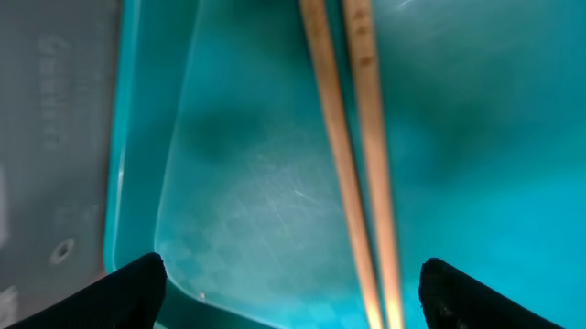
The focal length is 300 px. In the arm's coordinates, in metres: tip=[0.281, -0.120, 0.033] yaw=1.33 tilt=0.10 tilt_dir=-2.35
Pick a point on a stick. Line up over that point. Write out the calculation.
Stick: at (349, 196)
Spot straight below the gripper: (299, 210)
Offset right in the image ≈ 0.021 m
Offset up in the image ≈ 0.008 m
Image right, in the arm's axes = (cos(yaw), sin(yaw)) = (cos(1.33), sin(1.33)) = (0.238, 0.971)
Image up, in the arm's axes = (-sin(yaw), cos(yaw)) = (-0.971, 0.238)
Move = offset right × image right + offset up × image up = 0.021 × (0.238, 0.971) + 0.008 × (-0.971, 0.238) = (-0.003, 0.022) m
New position = tip + move = (0.281, -0.120) + (-0.003, 0.022) = (0.278, -0.098) m
Distance to move = √((-0.003)² + 0.022²) = 0.022 m
Lined up to begin with (within 0.02 m)? 0.022 ≥ 0.02, so no
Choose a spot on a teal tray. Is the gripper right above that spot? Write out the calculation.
Teal tray: at (224, 195)
Spot straight below the gripper: (299, 210)
Offset right in the image ≈ -0.032 m
Offset up in the image ≈ 0.004 m
Image right, in the arm's axes = (cos(yaw), sin(yaw)) = (cos(1.33), sin(1.33)) = (0.238, 0.971)
Image up, in the arm's axes = (-sin(yaw), cos(yaw)) = (-0.971, 0.238)
Move = offset right × image right + offset up × image up = -0.032 × (0.238, 0.971) + 0.004 × (-0.971, 0.238) = (-0.011, -0.030) m
New position = tip + move = (0.281, -0.120) + (-0.011, -0.030) = (0.270, -0.150) m
Distance to move = √((-0.011)² + (-0.030)²) = 0.032 m
Lined up (within 0.02 m)? 0.032 ≥ 0.02, so no
